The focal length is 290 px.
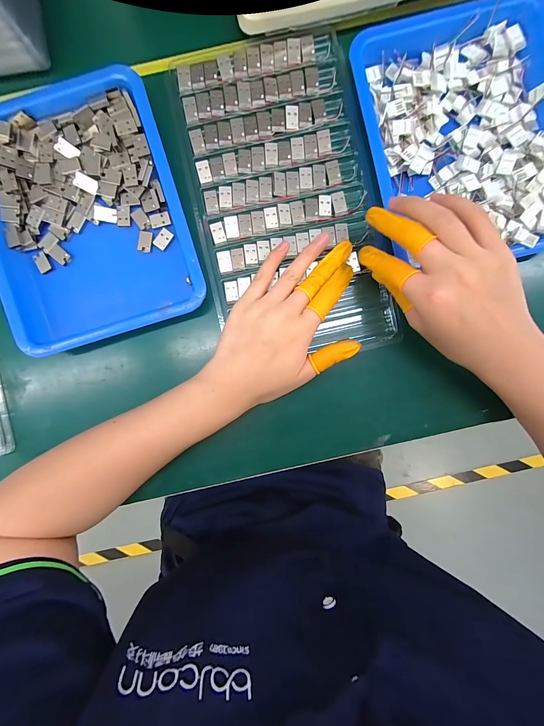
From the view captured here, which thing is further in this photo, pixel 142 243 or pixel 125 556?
pixel 125 556

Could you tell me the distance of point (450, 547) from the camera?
1088mm

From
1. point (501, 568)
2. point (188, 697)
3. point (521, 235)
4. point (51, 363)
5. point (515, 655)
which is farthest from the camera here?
point (501, 568)

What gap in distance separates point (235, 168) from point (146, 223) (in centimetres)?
9.6

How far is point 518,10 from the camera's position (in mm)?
251

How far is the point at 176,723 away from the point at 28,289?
328mm

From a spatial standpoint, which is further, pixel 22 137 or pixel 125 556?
pixel 125 556

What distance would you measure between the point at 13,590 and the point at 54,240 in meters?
0.27

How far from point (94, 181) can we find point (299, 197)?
0.18m

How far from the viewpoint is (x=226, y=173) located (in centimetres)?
26.8

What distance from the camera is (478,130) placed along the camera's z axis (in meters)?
0.26

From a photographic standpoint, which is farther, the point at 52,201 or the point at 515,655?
the point at 52,201

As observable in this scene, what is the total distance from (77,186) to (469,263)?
1.068 ft

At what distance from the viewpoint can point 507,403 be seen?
0.23 m

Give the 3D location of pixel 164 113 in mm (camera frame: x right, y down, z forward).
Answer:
(-100, -232, 272)

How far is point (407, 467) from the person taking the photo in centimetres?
103.3

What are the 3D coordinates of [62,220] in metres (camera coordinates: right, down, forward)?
(-0.190, -0.129, 0.265)

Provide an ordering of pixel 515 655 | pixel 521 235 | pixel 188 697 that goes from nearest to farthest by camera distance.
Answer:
pixel 188 697 < pixel 515 655 < pixel 521 235

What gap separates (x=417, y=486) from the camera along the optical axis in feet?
3.41

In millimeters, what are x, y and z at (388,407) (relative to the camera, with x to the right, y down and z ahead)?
(112, 42, 281)

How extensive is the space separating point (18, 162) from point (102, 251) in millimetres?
100

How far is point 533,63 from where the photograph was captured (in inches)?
10.10

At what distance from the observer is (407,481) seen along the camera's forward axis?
3.403 feet
